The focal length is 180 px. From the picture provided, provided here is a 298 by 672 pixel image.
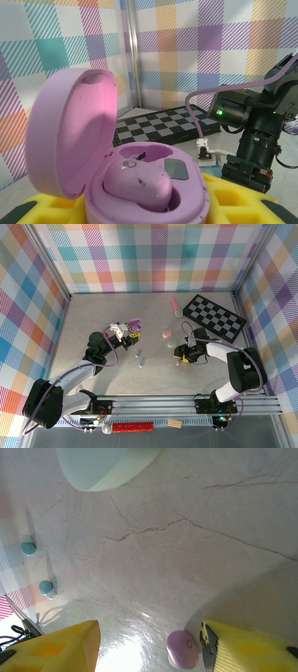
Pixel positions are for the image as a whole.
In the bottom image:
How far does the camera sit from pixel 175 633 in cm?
10.8

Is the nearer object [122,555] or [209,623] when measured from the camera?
[209,623]

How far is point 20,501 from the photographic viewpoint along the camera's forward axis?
0.221 metres

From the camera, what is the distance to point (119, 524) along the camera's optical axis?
0.116m

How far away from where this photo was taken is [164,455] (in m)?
0.080

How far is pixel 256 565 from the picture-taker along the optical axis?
0.071m

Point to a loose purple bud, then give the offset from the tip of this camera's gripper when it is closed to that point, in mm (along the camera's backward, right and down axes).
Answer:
(182, 655), offset (-7, 18, 17)

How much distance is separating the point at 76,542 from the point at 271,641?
15.0 centimetres

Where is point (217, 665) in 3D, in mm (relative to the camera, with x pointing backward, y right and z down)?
(-71, 28, 41)

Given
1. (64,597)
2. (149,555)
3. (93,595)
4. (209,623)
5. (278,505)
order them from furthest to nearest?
(64,597)
(93,595)
(149,555)
(209,623)
(278,505)

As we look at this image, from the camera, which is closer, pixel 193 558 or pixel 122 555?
pixel 193 558

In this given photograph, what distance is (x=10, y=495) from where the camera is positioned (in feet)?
0.786

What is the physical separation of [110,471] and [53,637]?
69 mm

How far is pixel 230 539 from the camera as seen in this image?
74mm

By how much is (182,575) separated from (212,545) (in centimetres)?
2.4

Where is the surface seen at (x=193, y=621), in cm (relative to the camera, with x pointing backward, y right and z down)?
(-10.2, 2.6, 3.4)

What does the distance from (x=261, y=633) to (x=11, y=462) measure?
271 mm

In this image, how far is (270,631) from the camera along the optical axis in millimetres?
76
